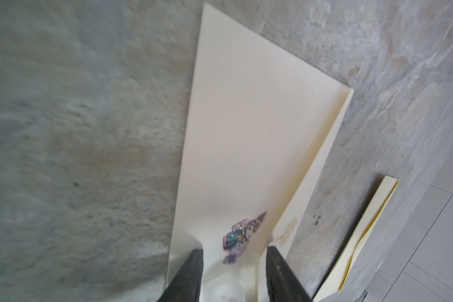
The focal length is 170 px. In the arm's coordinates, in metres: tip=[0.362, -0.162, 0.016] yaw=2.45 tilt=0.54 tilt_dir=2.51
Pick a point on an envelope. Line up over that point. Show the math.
Envelope: at (248, 131)
Spot straight below the gripper: (222, 243)
Offset right in the picture ≈ 0.016 m
Offset up in the picture ≈ 0.062 m
Picture right, in the arm's axes = (cos(yaw), sin(yaw)) = (cos(2.45), sin(2.45)) = (-0.770, 0.638)
Picture up, in the arm's axes = (-sin(yaw), cos(yaw)) = (-0.638, -0.770)
Move = offset right * picture right + offset up * picture up = 0.016 * (-0.770, 0.638) + 0.062 * (-0.638, -0.770) = (-0.052, -0.038) m
New position = tip + move = (0.362, -0.162) + (-0.052, -0.038) = (0.310, -0.200) m
Length of the move = sqrt((-0.052)^2 + (-0.038)^2) = 0.064 m
Already lined up (within 0.02 m)? 0.064 >= 0.02, so no
